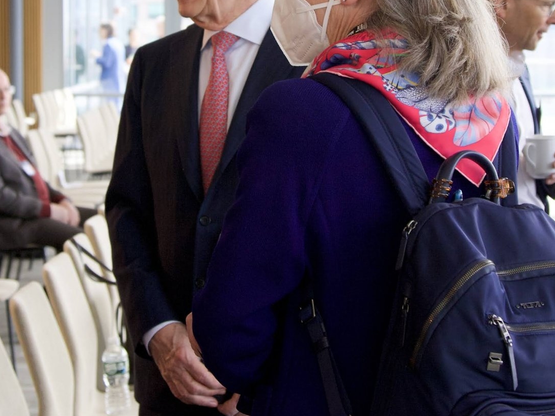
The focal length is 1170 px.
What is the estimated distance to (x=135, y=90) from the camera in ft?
7.85

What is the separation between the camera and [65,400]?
322 cm

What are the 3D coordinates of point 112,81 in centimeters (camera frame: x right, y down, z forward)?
(-239, -183, 1676)

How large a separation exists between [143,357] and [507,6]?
5.06 ft

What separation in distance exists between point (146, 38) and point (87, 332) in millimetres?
13707

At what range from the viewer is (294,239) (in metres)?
1.44

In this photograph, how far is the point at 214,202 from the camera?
6.72 feet

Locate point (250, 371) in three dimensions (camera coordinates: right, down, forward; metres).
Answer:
(-0.03, 0.21, 1.53)

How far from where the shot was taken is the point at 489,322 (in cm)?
132

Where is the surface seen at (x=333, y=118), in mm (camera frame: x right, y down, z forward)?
(68, -110, 1429)

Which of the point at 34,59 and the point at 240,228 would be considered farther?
the point at 34,59

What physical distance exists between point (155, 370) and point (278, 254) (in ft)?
2.82

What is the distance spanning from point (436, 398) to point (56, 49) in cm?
1572

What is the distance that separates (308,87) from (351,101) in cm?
6

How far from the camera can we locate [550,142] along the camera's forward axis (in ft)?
8.72

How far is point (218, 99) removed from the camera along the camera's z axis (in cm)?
225

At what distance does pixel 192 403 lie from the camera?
6.57 ft

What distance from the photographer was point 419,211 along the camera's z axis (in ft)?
4.59

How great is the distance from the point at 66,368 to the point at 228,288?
1932 mm
